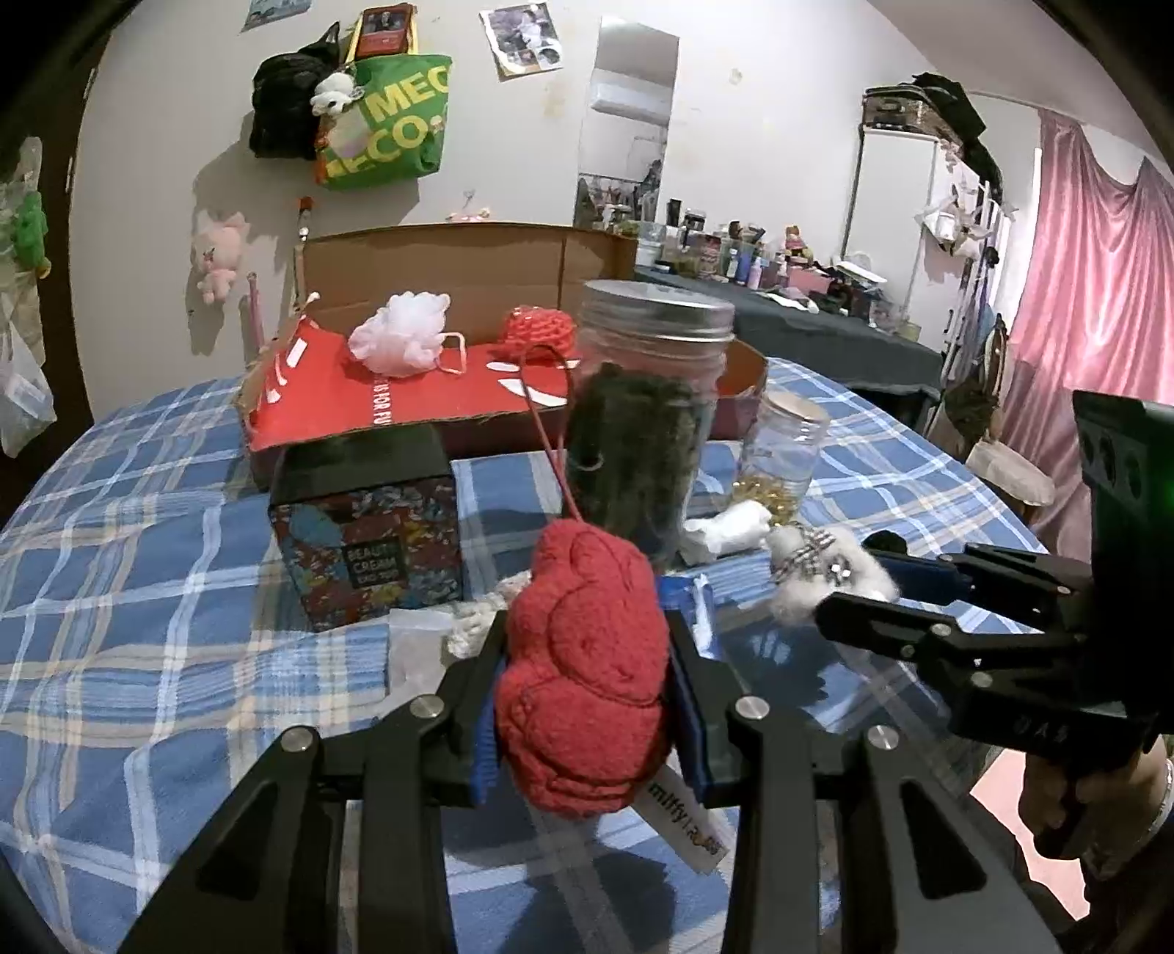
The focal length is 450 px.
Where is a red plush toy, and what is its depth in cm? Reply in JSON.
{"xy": [580, 713], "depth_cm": 8.0}
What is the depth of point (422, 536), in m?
0.156
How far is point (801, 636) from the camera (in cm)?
18.7
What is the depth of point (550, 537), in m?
0.112
